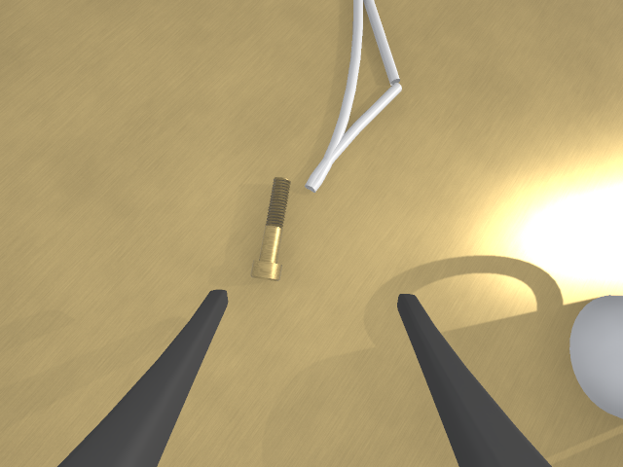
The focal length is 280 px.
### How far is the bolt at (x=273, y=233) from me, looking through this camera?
147 mm

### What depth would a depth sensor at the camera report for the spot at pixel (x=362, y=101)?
179 mm

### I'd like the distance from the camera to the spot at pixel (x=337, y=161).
171 mm

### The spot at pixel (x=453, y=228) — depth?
173 mm

